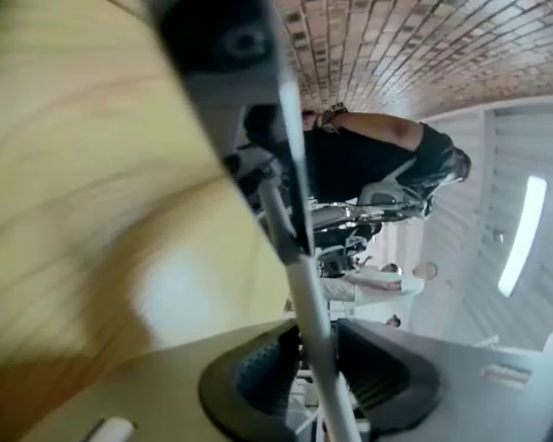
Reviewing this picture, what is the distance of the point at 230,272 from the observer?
152 millimetres

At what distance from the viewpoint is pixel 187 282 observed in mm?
108

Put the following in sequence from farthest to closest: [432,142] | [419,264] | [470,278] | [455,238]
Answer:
1. [419,264]
2. [455,238]
3. [470,278]
4. [432,142]

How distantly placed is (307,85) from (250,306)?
1.109 m

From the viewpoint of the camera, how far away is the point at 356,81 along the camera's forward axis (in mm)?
810

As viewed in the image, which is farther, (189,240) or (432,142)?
(432,142)

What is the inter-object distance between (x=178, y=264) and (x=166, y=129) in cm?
8.4

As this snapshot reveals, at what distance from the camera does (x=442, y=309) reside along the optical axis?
2.242m

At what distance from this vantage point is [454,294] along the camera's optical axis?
6.383ft

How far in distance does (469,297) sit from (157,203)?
11.826ft

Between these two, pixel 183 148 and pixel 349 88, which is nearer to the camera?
pixel 183 148

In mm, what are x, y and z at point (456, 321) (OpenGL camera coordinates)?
(3143, -1791, -1776)

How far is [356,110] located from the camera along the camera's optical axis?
1499 mm

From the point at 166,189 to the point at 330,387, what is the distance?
150 mm

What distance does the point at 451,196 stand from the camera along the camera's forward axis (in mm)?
2022

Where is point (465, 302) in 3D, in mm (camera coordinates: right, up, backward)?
(3031, -1318, -1618)

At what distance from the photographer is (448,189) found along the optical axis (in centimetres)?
210.7

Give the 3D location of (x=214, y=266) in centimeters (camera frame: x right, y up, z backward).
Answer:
(-4.9, -3.5, -13.4)

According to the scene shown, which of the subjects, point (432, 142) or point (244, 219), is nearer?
point (244, 219)

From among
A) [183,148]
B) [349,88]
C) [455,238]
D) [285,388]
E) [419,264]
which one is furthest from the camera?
[419,264]

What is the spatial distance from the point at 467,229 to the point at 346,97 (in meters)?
2.643

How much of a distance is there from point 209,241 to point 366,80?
1197 millimetres

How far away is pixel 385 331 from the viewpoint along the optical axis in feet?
0.208
